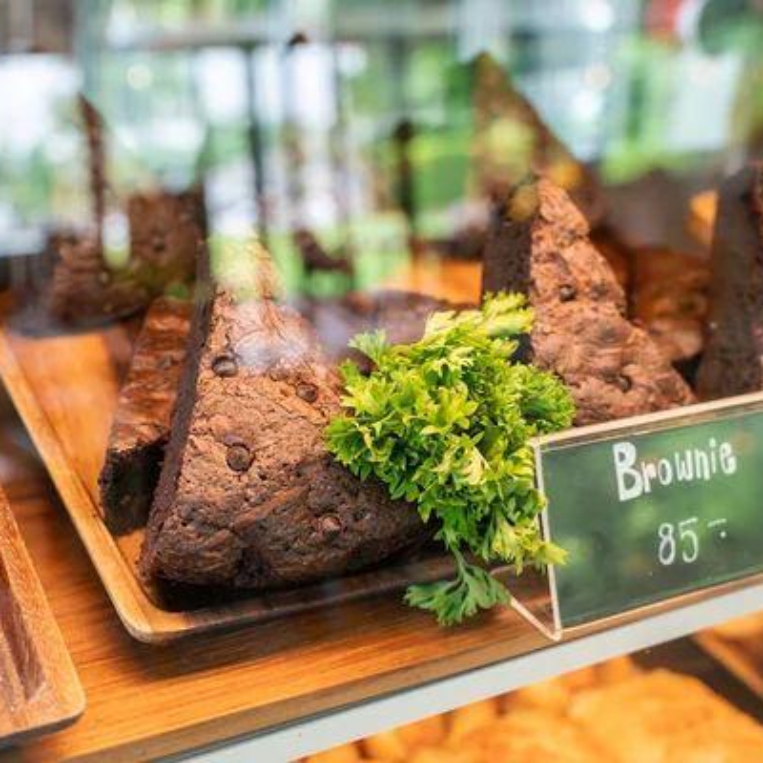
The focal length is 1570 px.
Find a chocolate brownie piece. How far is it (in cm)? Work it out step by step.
Position in the image: (260, 449)
Endpoints: (229, 250), (283, 582)
Span in the image = sqrt((283 - 229)^2 + (582 - 250)^2) = 336 px
True span: about 10.0 cm
Distance from the camera = focal length * true span / span in the image = 1570 * 10.0 / 336 = 46.7 cm
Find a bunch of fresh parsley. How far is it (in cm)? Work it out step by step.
Position in the image: (456, 443)
Endpoints: (437, 313), (483, 607)
Span in the image = sqrt((483 - 437)^2 + (607 - 313)^2) = 298 px
True span: about 8.8 cm
Distance from the camera = focal length * true span / span in the image = 1570 * 8.8 / 298 = 46.4 cm
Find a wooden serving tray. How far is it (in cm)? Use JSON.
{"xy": [75, 464], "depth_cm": 54.1}
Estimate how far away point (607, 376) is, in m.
0.515
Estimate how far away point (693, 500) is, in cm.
49.5
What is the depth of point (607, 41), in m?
0.707
